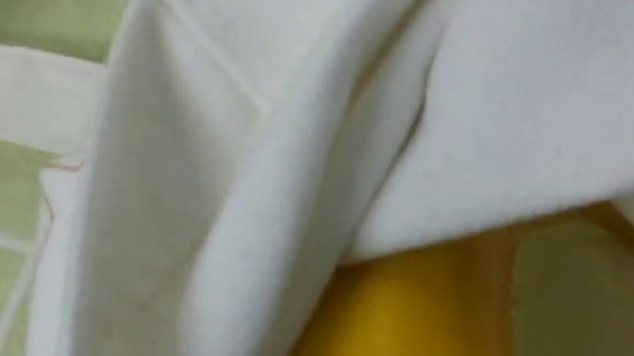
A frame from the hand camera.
What is the depth value of the surface at (402, 333)?
roughly 12.2cm
how far away is the surface at (402, 333) from the surface at (15, 263)
roughly 14.2cm
Distance, the surface at (95, 20) to the surface at (67, 116)?
roughly 2.6cm
